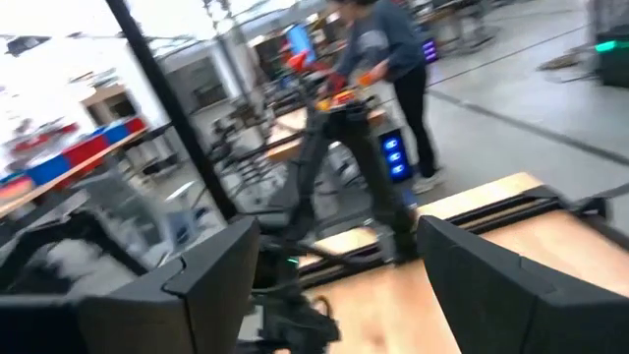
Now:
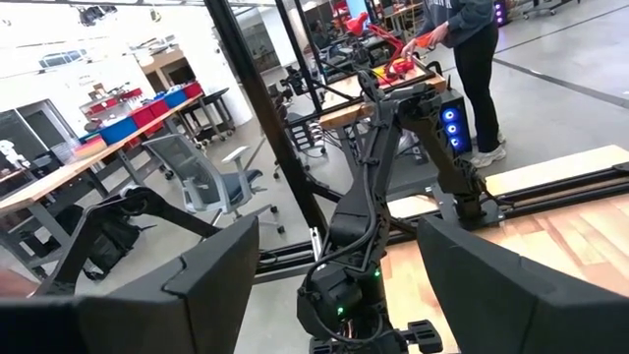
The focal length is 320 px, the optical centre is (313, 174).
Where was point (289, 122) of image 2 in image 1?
[237, 156]
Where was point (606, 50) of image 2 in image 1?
[519, 84]
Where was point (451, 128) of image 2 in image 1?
[394, 156]
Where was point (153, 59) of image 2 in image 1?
[95, 91]
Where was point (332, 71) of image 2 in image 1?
[280, 104]
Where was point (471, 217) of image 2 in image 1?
[406, 248]
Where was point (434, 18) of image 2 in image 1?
[373, 57]
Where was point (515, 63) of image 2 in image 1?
[448, 94]
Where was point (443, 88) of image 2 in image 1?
[384, 119]
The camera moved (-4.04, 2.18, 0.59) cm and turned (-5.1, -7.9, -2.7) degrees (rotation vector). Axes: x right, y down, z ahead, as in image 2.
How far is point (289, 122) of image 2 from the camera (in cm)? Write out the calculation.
Same point in image 1: (237, 156)
Lens distortion: small
With the camera's turn undone = (237, 156) rotated by (5.1, 7.9, 2.7) degrees = (284, 125)
Shift in x = 284 − 289 = -5 px, too small to triangulate
Estimated depth ≈ 210.6 cm
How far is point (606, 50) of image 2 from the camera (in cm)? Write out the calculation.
Same point in image 1: (519, 84)
Lens distortion: small
With the camera's turn undone = (519, 84) rotated by (5.1, 7.9, 2.7) degrees = (601, 53)
Shift in x = 601 − 606 = -5 px, too small to triangulate
Estimated depth ≈ 325.7 cm
